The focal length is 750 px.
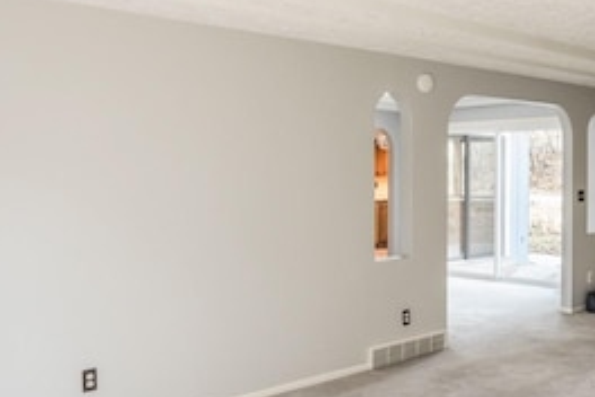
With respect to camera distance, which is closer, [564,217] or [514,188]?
[564,217]

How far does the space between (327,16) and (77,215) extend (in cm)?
160

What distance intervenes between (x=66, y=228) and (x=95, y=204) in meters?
0.18

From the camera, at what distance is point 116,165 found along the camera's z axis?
13.5 ft

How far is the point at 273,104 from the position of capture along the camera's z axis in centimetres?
465

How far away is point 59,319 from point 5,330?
24 centimetres

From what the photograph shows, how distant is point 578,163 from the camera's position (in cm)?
674

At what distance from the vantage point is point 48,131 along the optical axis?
3.93 metres

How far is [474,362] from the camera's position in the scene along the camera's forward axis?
5.22m

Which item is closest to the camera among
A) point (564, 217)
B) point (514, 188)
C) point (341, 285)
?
point (341, 285)

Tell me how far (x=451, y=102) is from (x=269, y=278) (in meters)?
1.99

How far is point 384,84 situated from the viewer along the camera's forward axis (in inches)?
203

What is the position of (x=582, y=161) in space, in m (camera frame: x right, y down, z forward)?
(2.72, -0.36, 6.81)

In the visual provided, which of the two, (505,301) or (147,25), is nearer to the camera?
(147,25)

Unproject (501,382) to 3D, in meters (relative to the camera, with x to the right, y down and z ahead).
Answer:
(1.32, 1.19, 4.68)

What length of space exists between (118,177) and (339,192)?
1.45 metres

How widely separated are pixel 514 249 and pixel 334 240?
18.5 ft

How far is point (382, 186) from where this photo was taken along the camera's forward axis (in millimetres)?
9855

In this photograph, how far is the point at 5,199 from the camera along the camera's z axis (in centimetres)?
384

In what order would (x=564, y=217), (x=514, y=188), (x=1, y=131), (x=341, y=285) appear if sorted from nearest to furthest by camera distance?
(x=1, y=131) → (x=341, y=285) → (x=564, y=217) → (x=514, y=188)

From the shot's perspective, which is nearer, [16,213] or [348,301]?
[16,213]

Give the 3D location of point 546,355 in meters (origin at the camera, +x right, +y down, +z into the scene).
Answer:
(1.84, 1.16, 5.30)

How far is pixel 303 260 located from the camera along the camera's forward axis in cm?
483
